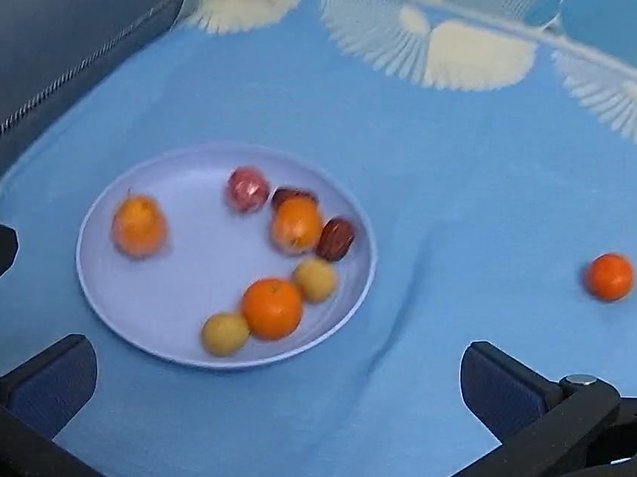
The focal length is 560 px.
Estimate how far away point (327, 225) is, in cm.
39.7
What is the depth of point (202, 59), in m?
0.600
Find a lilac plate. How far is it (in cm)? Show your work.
Position in the image: (156, 302)
Endpoints: (77, 256), (375, 256)
Size in the image = 375 - 77 = 298 px
True size ~ 20.2 cm
Distance from the camera = focal length * true size / size in the image = 560 * 20.2 / 298 = 38.0 cm
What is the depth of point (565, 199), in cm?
46.0
